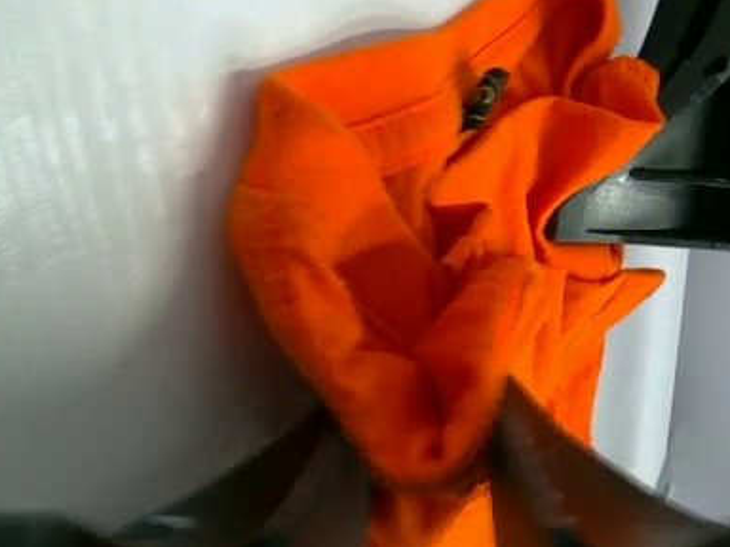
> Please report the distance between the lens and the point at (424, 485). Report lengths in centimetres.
11
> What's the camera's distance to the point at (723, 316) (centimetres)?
77
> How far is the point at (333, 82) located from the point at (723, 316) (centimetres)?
75
